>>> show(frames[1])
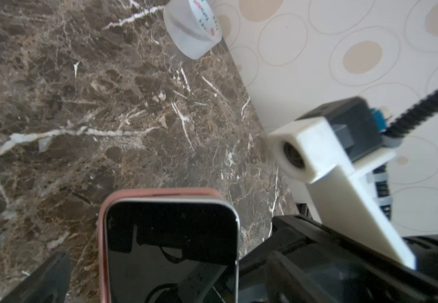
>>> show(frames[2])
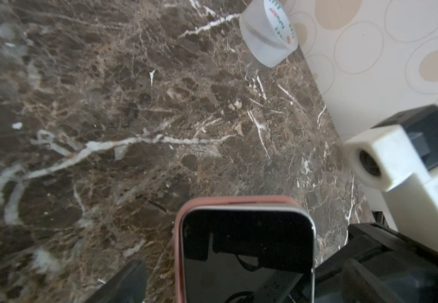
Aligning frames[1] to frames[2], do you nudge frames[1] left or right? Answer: right
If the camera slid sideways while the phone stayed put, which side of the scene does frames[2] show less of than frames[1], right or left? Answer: right
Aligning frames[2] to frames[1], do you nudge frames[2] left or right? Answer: left
